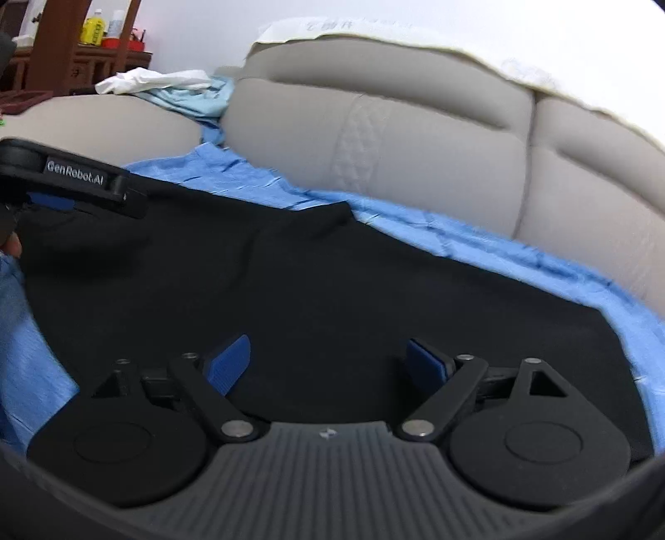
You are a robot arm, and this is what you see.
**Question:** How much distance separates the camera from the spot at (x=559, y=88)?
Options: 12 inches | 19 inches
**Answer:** 19 inches

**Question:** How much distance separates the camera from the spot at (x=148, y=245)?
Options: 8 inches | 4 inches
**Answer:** 8 inches

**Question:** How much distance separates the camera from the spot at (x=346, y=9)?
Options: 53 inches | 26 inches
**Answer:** 26 inches

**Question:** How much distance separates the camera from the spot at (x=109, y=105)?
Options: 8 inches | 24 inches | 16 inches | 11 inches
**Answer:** 16 inches

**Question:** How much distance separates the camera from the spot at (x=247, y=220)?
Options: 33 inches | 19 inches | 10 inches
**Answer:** 10 inches

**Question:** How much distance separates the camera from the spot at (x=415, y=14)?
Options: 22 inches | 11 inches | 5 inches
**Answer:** 22 inches

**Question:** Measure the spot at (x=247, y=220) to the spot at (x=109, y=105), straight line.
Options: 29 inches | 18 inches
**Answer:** 18 inches

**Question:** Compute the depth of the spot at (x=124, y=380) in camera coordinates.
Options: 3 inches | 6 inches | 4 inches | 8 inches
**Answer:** 3 inches

